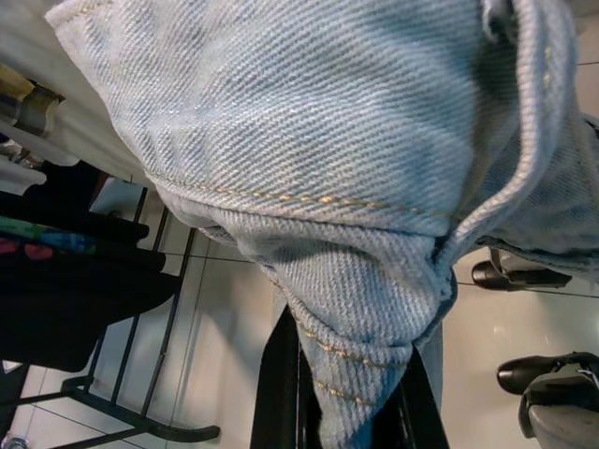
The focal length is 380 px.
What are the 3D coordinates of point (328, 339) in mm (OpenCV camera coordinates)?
(4, 19, 62)

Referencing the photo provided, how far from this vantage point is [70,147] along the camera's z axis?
0.75m

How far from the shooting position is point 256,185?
6.1cm

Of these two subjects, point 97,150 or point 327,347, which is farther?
point 97,150

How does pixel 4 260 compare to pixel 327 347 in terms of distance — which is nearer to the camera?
pixel 327 347

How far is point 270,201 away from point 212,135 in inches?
0.65

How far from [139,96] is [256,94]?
0.106ft

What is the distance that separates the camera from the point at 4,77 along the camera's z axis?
0.61 metres

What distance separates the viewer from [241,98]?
6.3cm

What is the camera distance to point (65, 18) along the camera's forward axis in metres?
0.09

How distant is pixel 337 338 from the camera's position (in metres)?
0.06

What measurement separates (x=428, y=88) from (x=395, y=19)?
11 millimetres

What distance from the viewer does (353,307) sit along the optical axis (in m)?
0.06

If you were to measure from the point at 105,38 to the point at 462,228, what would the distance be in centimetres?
8.1

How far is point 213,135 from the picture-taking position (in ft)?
0.21

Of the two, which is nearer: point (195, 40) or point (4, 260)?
point (195, 40)

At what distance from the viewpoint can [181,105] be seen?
0.238ft

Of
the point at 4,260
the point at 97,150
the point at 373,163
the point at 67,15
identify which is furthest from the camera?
the point at 97,150

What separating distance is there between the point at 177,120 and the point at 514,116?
6.0 cm

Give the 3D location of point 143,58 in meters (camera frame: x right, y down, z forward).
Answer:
(-0.032, -0.033, 0.077)

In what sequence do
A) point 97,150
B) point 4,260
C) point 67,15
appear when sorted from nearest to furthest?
1. point 67,15
2. point 4,260
3. point 97,150

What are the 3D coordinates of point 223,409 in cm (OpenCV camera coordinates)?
(-19.9, 46.0, 94.1)
